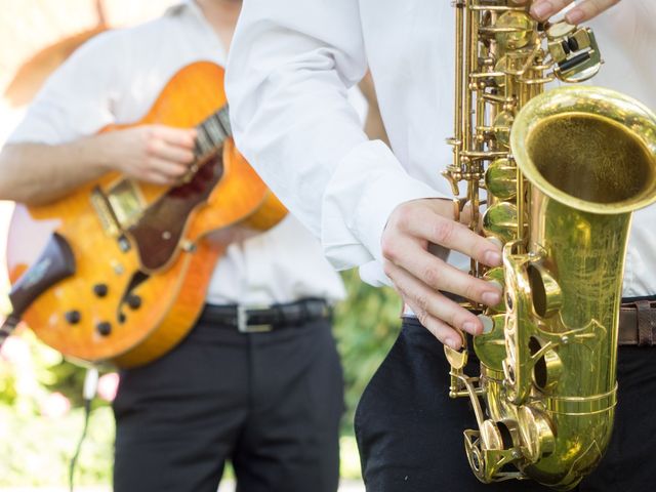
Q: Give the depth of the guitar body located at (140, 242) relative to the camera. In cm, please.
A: 205.9 cm.
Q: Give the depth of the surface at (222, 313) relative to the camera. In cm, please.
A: 202.2 cm.
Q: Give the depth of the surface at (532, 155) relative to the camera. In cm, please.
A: 124.0 cm.
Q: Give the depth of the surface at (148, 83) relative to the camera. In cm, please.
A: 208.7 cm.
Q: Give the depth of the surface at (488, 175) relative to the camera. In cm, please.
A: 130.0 cm.
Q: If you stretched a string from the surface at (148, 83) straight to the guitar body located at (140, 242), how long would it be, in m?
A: 0.211 m.
